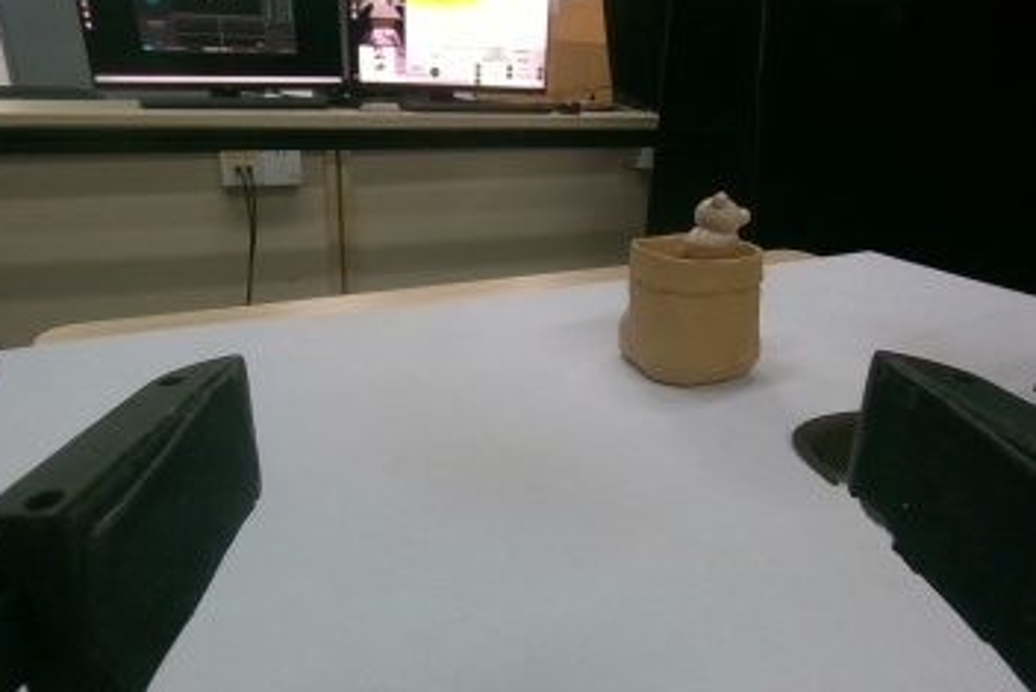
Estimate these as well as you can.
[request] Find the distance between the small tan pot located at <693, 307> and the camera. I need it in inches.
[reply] 14.5 in.
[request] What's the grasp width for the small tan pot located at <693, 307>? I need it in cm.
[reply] 7.6 cm.
